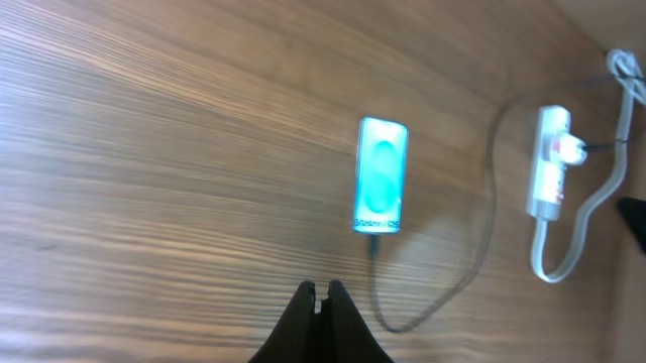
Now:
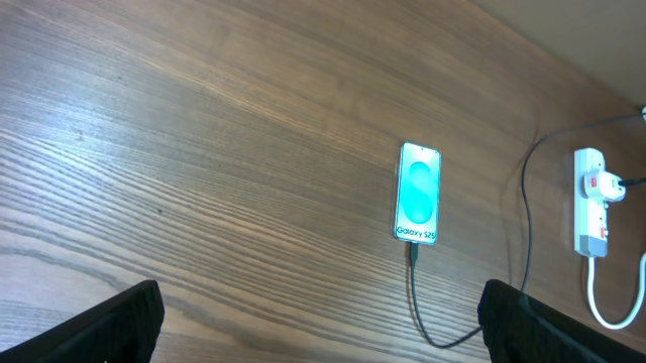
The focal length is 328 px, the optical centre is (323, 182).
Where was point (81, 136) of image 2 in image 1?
out of view
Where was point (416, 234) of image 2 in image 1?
[377, 225]
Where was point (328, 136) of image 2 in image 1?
[272, 119]
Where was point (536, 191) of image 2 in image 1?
[501, 157]
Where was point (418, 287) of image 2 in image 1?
[378, 279]
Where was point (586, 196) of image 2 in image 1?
[548, 159]
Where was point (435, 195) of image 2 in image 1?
[400, 177]
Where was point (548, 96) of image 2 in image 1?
[524, 45]
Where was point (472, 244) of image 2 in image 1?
[435, 224]
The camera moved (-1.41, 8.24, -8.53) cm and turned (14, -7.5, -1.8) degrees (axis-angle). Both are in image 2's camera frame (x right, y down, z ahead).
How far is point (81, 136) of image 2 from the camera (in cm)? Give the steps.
Same point in image 1: out of view, so can't triangulate
Depth by eye: about 34.6 cm
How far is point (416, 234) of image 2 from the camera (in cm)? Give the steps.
Same point in image 1: (377, 225)
Lens distortion: small
Corrected for the turn = (377, 225) rotated by (-14, 7.5, 1.8) degrees = (425, 317)
Shift in y = 317 - 234 = 83 px
Pixels from centre = 317 - 182 = 135 px
Depth = (focal length * move down - pixels from centre * move ahead) / shift = (328 * 8.24 - 135 * (-8.53)) / 83 = (2702.72 - (-1151.55)) / 83 = 3854.27 / 83 = 46.4 cm
